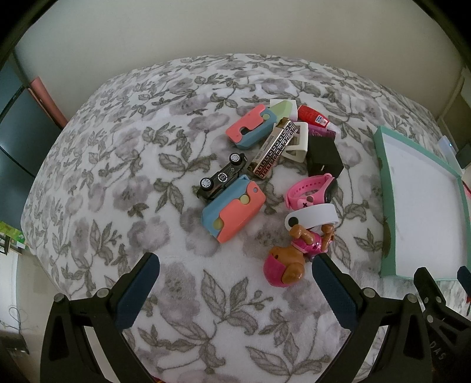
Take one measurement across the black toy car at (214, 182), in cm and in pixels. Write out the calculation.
Actual span: about 7.1 cm
Edge pixels: (198, 197), (245, 156)
Apparent span = sqrt((245 - 198)^2 + (197 - 156)^2) = 62 px
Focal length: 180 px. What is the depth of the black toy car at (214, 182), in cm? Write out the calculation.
Distance = focal length * actual span / apparent span = 180 * 7.1 / 62 = 20.6 cm
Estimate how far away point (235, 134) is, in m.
0.232
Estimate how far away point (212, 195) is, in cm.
19.4
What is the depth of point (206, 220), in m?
0.178
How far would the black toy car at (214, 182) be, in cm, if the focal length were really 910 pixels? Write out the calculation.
Distance = focal length * actual span / apparent span = 910 * 7.1 / 62 = 104.2 cm
